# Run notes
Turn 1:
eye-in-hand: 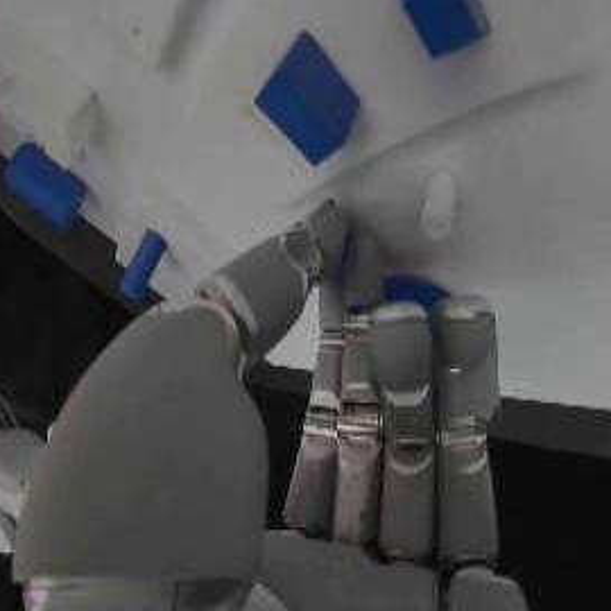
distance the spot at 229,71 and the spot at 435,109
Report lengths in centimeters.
About 6.1 cm, straight-line.
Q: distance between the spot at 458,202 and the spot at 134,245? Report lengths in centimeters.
Straight line: 22.8 cm.
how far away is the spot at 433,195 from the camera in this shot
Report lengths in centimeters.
That's 9.1 cm.
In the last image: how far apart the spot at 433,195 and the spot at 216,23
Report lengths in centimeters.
Best guess: 8.0 cm.
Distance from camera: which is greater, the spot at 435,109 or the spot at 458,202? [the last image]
The farther one is the spot at 458,202.
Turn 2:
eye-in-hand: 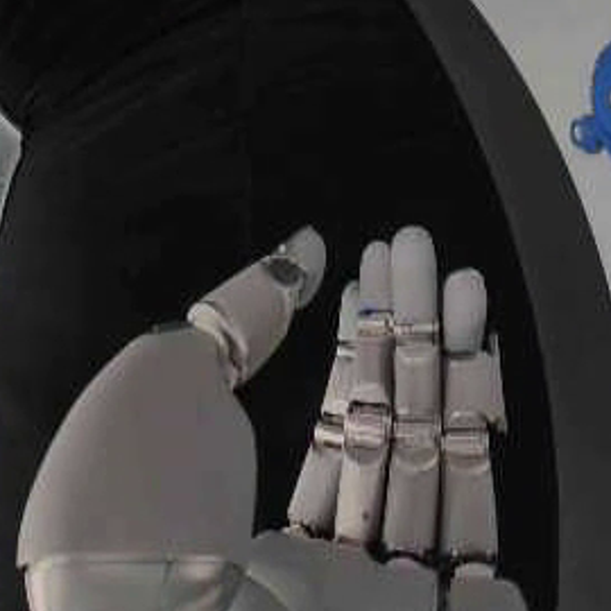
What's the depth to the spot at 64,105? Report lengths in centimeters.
Somewhere near 117.5 cm.
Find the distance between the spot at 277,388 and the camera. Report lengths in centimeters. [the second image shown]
Somewhere near 59.3 cm.
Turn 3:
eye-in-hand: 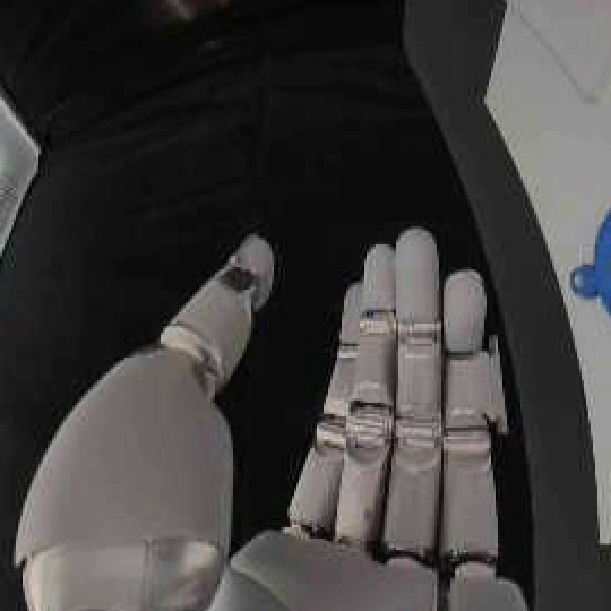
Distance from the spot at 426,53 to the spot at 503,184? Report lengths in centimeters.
Around 28.9 cm.
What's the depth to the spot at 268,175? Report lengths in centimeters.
About 85.8 cm.
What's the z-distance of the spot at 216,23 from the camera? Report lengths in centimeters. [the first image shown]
Depth: 8.2 cm.
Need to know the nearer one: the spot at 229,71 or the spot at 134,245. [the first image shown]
Looks like the spot at 229,71.
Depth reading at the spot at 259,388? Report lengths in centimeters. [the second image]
The spot at 259,388 sits about 59.8 cm away.
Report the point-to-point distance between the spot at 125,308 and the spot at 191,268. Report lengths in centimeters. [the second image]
Roughly 22.0 cm in a straight line.
